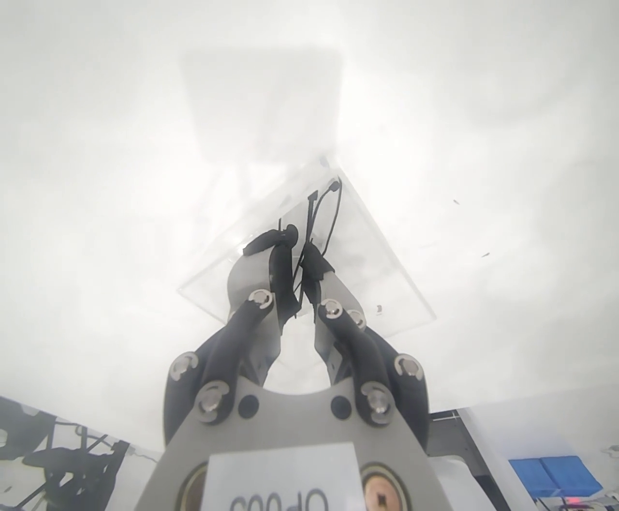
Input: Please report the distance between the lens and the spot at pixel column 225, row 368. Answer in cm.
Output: The camera is 6.9 cm from the spot at pixel column 225, row 368.
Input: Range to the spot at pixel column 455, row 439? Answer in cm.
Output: Maybe 37.5 cm.
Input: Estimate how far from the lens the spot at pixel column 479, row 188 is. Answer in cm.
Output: 11.7 cm from the camera.
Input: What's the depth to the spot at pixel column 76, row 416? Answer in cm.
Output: Looks like 31.0 cm.
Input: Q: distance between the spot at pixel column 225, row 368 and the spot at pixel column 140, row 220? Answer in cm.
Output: Best guess: 11.6 cm.
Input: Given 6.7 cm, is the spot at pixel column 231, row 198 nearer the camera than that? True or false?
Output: False.
